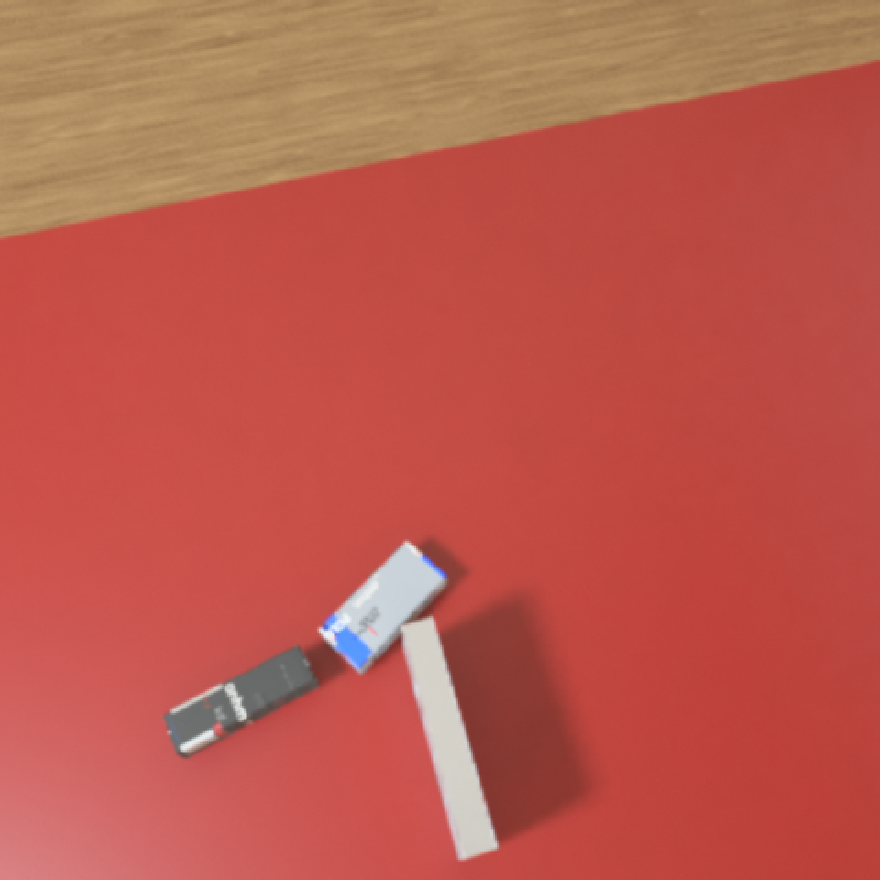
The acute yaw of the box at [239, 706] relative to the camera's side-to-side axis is 29 deg.
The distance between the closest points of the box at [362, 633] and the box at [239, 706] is 1.1 cm.
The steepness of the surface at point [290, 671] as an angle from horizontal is 0 deg.
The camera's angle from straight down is 26 deg.
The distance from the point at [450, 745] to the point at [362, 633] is 7.5 cm.
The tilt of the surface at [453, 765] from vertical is 90 deg.
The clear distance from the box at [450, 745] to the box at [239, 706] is 4.1 cm.
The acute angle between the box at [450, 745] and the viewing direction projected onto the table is 17 deg.
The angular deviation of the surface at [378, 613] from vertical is 90 deg.
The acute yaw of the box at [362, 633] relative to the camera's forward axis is 41 deg.
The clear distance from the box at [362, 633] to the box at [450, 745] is 0.7 cm.
